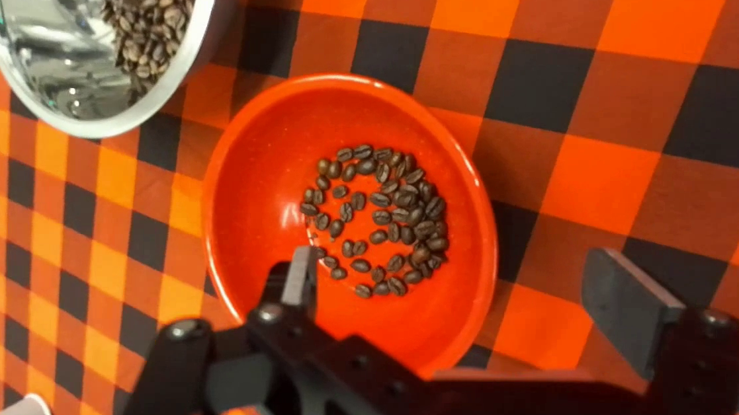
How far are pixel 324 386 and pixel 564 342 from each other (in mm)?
200

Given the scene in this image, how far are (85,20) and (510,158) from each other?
0.301 metres

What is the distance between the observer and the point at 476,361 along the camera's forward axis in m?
0.276

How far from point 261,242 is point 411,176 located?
10.2 centimetres

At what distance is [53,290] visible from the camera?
0.436 metres

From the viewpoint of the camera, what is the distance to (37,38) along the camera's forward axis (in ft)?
1.007

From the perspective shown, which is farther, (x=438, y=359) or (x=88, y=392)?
(x=88, y=392)

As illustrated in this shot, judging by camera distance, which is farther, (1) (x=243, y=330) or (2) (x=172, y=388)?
(1) (x=243, y=330)

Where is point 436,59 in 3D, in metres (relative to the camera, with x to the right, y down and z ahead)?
(0.035, -0.078, 0.258)

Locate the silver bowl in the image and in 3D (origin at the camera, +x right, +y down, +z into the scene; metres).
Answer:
[32,41], at (-0.215, -0.106, 0.303)

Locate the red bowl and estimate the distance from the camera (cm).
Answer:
(257, 168), 27.9 cm

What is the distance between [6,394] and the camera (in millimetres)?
500

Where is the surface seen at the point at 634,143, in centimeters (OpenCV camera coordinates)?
(12.2, -3.0, 22.7)

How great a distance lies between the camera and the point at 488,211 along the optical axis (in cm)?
20.7

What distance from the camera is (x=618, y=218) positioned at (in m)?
0.235

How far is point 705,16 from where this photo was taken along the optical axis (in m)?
0.209

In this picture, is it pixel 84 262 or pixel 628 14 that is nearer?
pixel 628 14

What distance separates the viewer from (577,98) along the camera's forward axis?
0.233 meters

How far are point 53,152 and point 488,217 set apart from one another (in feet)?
1.238
